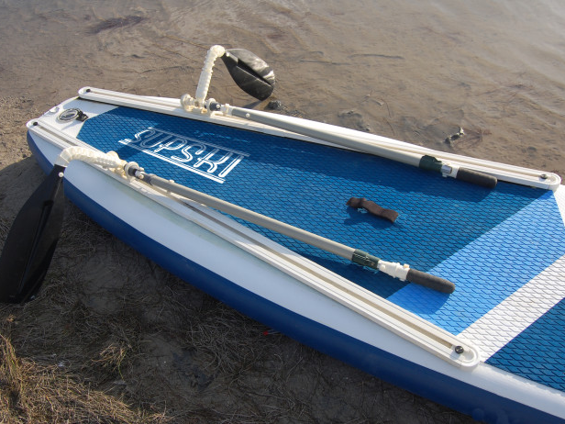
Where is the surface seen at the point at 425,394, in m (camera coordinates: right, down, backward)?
(0.73, 0.93, -2.27)

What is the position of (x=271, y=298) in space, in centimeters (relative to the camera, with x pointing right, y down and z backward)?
(-7, 49, -252)

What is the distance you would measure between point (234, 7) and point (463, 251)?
577cm

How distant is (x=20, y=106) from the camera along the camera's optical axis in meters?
5.06

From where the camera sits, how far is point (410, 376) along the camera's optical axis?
2.23 m

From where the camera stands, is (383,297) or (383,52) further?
(383,52)

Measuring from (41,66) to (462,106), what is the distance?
5.25 m

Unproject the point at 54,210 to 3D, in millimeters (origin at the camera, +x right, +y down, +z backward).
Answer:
(-1466, -9, -2850)

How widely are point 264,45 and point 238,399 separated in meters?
4.80

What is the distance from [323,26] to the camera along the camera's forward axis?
6.28 metres

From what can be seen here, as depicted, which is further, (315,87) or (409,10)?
(409,10)

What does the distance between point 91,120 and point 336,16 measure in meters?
4.17

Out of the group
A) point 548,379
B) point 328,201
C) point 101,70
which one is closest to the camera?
point 548,379

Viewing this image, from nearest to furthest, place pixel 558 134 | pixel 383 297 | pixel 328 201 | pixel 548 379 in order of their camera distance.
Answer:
pixel 548 379 < pixel 383 297 < pixel 328 201 < pixel 558 134

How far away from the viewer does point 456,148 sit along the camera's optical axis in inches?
172

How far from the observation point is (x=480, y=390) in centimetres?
206

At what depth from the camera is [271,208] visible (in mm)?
2948

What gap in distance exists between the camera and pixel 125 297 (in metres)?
3.08

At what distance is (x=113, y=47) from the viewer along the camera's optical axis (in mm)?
6105

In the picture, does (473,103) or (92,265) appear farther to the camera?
(473,103)

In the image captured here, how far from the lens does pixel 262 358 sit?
2723 mm

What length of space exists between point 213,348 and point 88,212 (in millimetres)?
1477

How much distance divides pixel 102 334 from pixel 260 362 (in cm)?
105
